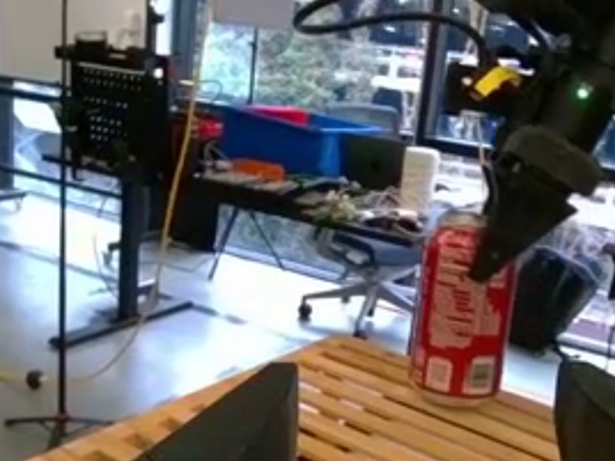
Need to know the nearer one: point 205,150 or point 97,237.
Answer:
point 205,150
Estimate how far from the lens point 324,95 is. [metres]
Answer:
3.65
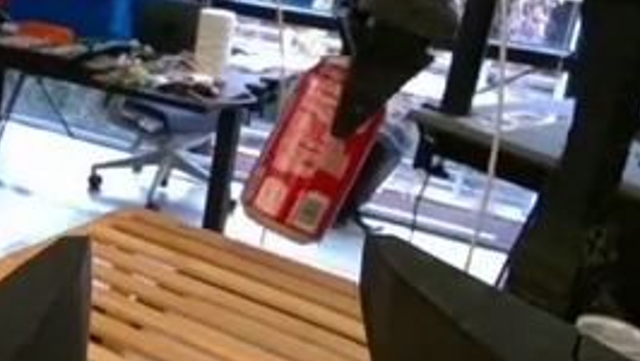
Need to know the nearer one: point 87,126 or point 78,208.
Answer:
point 78,208
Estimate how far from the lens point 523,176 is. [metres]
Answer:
1.19
